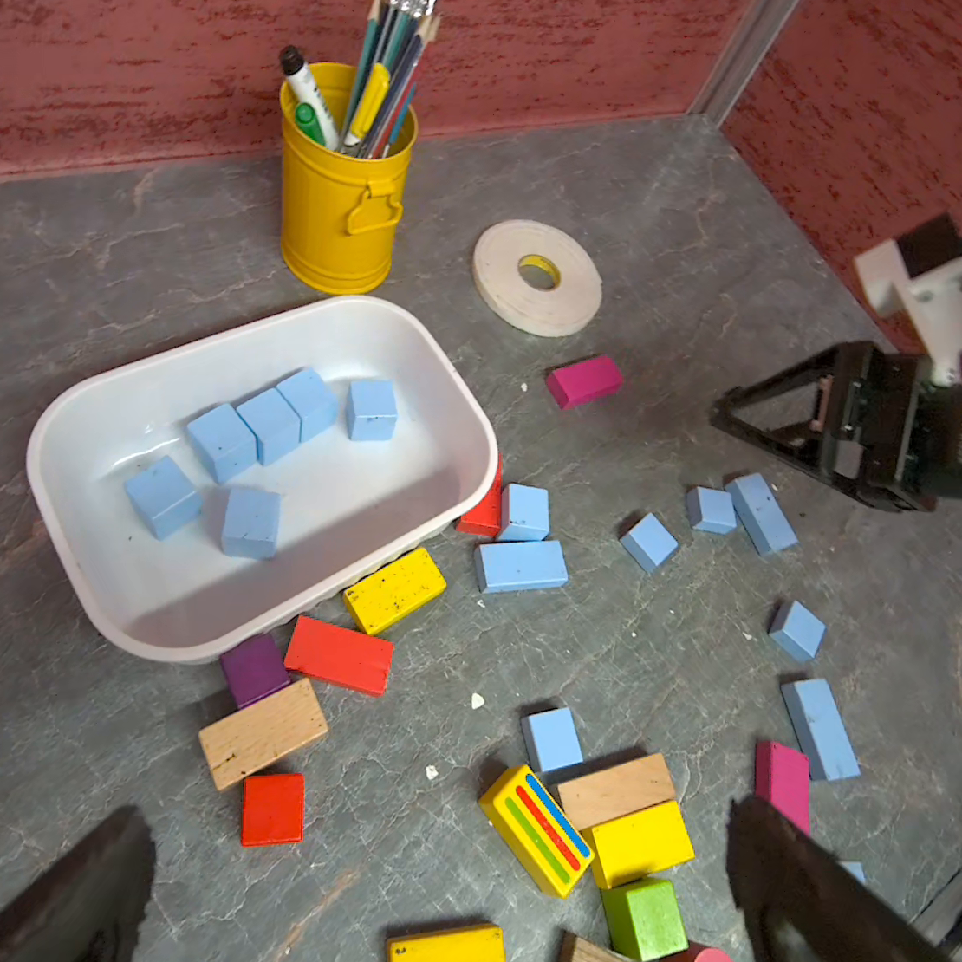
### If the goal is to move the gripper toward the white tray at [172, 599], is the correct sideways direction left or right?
Left.

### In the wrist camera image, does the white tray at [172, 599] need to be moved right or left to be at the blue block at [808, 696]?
Right.

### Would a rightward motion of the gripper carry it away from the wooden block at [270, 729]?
Yes.

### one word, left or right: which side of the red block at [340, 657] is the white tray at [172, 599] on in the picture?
Left.

